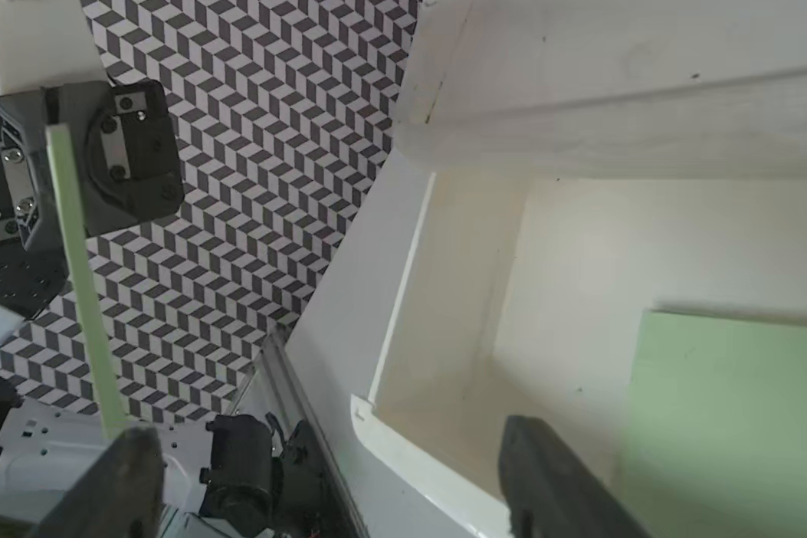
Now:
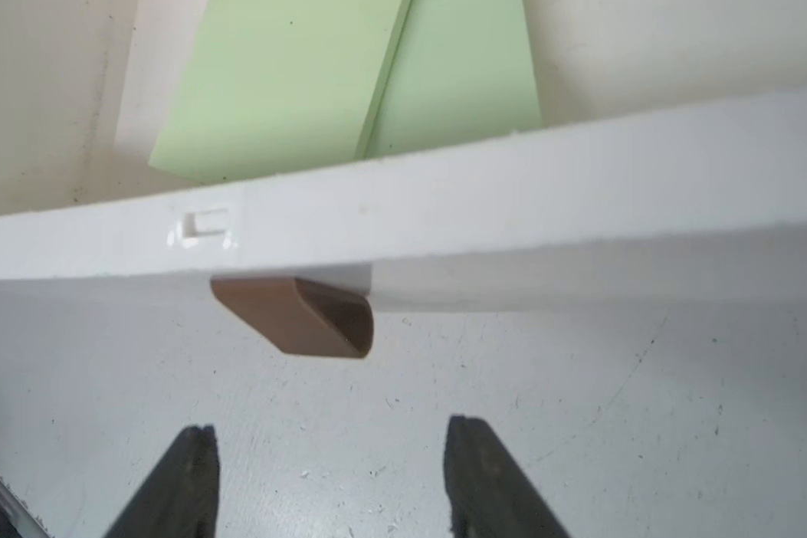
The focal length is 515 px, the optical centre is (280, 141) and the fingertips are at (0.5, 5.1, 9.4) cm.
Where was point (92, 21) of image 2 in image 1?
[486, 258]
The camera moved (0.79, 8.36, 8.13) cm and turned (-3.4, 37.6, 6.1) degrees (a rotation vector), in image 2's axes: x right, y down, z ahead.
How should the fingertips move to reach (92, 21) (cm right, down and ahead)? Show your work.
Same point in image 1: (486, 258)
Lens distortion: small, but non-square pixels can throw off triangulation
Depth by eye: about 19.5 cm
Right of the camera: about -7.2 cm
Down from the camera: about -4.3 cm
From the fingertips = (right, down, depth) - fingertips = (-7.2, -4.3, 19.5) - (0.5, 5.1, 9.4) = (-7.7, -9.4, 10.1) cm
Would closing now pinch that exact spot? no
